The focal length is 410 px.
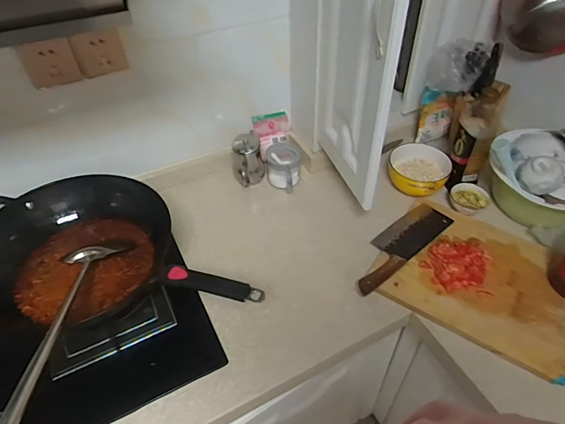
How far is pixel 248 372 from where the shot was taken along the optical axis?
2.425 feet

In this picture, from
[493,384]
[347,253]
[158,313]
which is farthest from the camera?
[347,253]

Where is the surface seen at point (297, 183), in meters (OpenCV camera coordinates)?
(0.041, -0.075, 1.079)

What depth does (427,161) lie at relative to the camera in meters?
1.075

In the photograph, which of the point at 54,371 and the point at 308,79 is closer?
the point at 54,371

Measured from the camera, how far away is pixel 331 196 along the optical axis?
1042 mm

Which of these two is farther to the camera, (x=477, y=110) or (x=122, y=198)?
(x=477, y=110)

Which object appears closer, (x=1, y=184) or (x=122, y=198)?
(x=122, y=198)

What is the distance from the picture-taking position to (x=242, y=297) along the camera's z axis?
62.0 centimetres

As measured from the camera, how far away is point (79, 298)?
2.434 ft

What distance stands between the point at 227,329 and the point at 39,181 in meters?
0.603

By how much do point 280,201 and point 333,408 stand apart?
681mm

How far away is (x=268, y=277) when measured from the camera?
0.880m

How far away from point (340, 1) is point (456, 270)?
0.566m

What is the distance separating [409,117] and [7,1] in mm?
1008

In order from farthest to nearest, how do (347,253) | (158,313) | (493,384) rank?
(347,253) → (158,313) → (493,384)

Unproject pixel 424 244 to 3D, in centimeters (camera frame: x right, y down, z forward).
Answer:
(32.3, 7.4, 92.0)

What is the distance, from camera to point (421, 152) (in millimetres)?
1068

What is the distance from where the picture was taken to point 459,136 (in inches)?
38.01

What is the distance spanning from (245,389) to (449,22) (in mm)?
952

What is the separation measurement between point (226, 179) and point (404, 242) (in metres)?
0.489

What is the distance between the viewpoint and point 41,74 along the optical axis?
773 millimetres

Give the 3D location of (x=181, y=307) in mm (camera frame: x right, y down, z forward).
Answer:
(-196, 185, 805)
